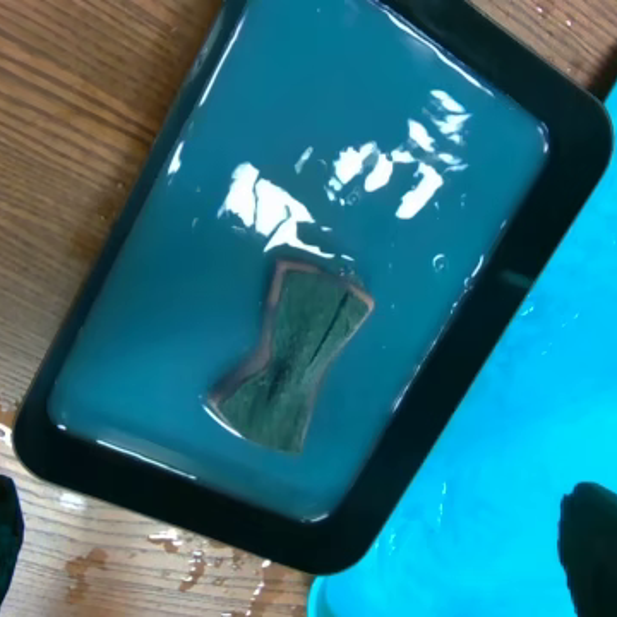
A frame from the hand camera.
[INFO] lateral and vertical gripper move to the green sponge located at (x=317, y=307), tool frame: right by 1.3 centimeters, down by 4.3 centimeters
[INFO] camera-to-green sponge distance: 26.4 centimeters
